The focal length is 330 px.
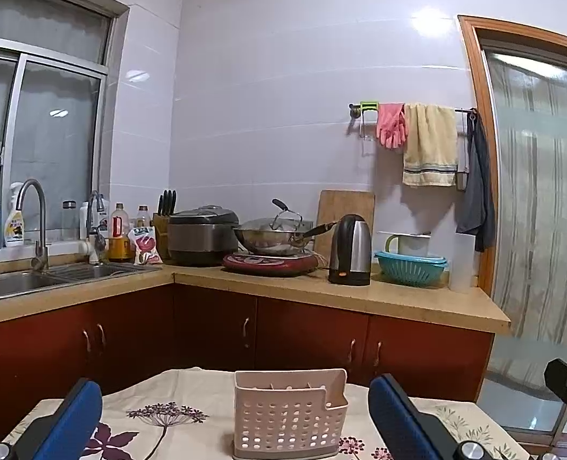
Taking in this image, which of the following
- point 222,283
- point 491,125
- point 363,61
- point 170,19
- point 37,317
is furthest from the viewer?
point 170,19

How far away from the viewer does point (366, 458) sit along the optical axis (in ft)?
1.513

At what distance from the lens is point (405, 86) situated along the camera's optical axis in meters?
1.376

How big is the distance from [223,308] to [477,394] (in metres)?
0.888

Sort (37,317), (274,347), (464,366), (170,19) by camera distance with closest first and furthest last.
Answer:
(37,317) < (464,366) < (274,347) < (170,19)

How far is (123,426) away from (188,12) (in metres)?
2.422

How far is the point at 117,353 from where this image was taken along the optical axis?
2.999 feet

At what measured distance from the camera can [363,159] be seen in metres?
1.474

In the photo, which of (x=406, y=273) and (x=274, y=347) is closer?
(x=274, y=347)

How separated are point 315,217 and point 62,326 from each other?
116.8 centimetres

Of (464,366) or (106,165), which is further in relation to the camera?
(106,165)

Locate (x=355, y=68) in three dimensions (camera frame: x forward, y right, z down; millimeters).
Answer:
(1471, 375, -805)

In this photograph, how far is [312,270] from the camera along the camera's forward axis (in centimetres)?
131.7

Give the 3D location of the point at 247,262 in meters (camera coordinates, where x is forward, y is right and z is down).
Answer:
(1.185, -0.128, 0.118)

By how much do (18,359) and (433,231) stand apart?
5.130ft

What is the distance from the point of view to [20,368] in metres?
0.594

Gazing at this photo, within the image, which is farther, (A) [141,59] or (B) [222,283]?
(A) [141,59]

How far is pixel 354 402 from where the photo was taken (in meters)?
0.680

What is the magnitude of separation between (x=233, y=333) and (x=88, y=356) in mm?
495

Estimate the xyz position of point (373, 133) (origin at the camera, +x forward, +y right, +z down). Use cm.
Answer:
(145.0, 42.1, -45.6)

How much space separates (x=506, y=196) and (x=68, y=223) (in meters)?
2.196

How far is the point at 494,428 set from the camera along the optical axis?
521mm

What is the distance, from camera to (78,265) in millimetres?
1218
